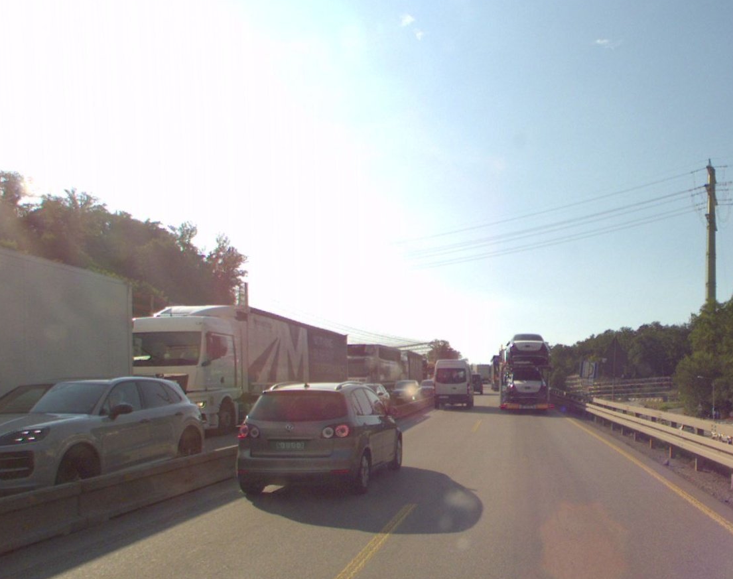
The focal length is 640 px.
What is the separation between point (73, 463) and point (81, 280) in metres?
6.78

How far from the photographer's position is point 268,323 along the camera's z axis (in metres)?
24.3

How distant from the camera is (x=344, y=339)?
34.8m

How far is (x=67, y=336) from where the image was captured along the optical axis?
14.6 meters

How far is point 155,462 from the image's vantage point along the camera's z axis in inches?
432

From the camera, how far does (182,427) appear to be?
467 inches

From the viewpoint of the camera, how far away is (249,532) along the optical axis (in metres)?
6.95

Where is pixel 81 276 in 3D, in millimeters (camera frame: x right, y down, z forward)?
(-5587, -159, 15203)

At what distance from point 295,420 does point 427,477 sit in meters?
3.05

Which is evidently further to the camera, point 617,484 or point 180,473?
point 180,473

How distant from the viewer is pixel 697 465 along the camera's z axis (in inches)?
403

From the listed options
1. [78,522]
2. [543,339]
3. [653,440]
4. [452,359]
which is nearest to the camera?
[78,522]

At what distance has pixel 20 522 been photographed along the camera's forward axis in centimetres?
683

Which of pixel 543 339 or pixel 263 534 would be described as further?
pixel 543 339

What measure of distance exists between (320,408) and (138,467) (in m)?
2.48

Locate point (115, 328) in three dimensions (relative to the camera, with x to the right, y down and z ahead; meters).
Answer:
(-5.31, 0.97, 16.06)

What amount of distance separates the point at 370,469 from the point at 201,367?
35.9ft

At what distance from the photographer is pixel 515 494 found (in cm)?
834

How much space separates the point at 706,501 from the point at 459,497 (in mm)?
3265

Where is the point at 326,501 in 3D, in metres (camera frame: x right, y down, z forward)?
(-0.48, 2.74, 8.50)

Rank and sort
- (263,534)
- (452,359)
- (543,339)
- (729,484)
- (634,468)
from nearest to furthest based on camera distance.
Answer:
(263,534) → (729,484) → (634,468) → (543,339) → (452,359)

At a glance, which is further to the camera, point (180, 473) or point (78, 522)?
point (180, 473)

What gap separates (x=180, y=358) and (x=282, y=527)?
13.0 meters
